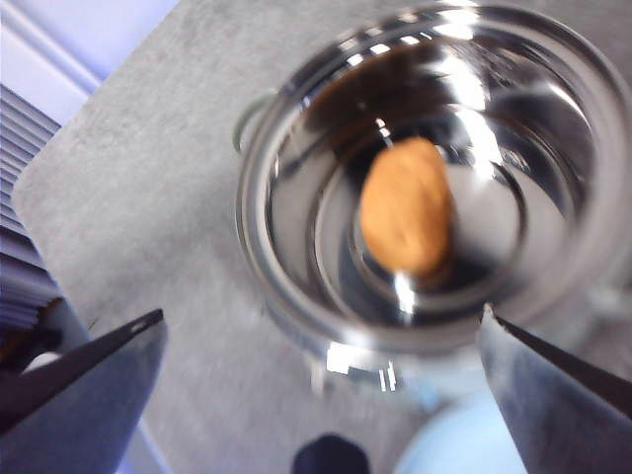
the plate near (464, 444) compared to the surface at (115, 237), nearer: plate near (464, 444)
the orange-brown potato near (405, 207) compared to the surface at (71, 183), nearer: orange-brown potato near (405, 207)
the surface at (52, 26) compared to the steamer near (267, 247), nearer: steamer near (267, 247)
the surface at (343, 18) depth from viewpoint (millimetres): 534
Distance (the surface at (71, 183), the steamer near (267, 247)) (millimetres): 444
